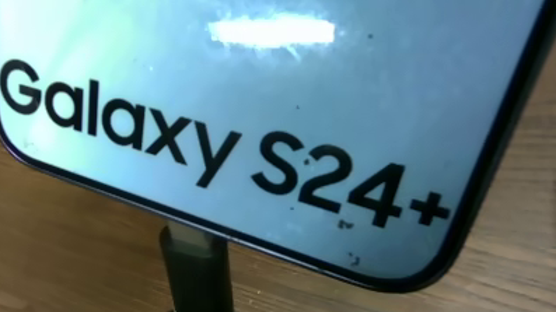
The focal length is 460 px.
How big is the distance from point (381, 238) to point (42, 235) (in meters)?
0.501

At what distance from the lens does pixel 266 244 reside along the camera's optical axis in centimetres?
6.5

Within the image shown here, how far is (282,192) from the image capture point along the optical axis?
2.43 inches

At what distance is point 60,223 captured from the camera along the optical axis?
47.1 cm

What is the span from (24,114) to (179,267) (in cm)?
3.8

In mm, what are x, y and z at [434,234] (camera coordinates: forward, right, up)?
(58, 19, -10)

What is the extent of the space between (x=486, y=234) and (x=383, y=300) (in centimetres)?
9.1

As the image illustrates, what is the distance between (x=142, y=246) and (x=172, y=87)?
0.406m

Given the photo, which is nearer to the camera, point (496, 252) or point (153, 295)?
point (496, 252)

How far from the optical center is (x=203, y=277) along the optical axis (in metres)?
0.081

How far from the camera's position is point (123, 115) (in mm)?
63

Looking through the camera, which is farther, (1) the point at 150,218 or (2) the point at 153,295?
(1) the point at 150,218

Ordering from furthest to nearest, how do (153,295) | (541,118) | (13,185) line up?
(13,185)
(153,295)
(541,118)

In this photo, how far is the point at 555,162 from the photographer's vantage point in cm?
36.6

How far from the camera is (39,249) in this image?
46.7cm

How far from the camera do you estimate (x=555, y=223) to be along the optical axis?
0.352 meters

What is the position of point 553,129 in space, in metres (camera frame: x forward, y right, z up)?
(0.375, 0.207, 0.020)

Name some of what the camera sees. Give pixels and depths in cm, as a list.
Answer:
- charger [196, 274]: 8.1 cm
